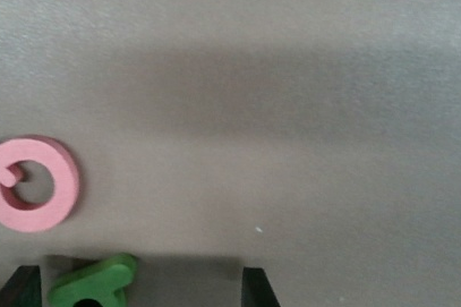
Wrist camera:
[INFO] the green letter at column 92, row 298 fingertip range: 2.0 centimetres.
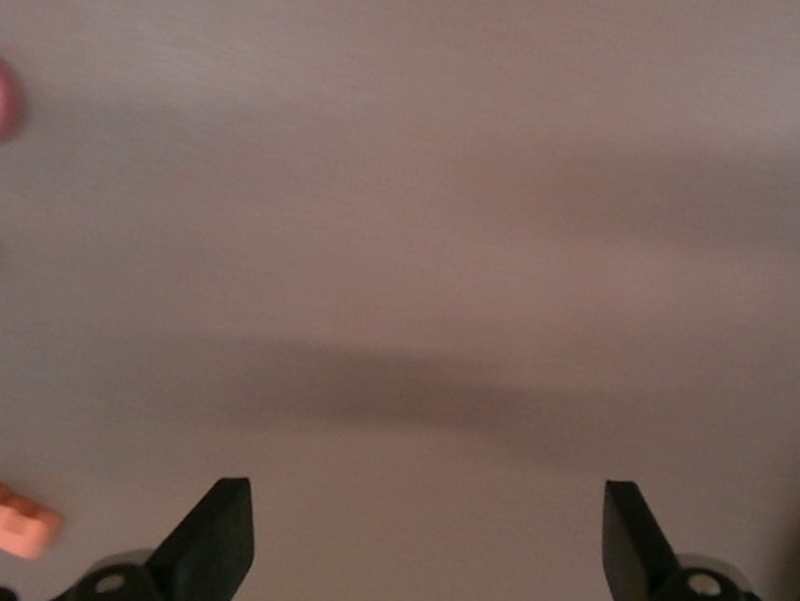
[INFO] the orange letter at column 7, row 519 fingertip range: 19.8 centimetres.
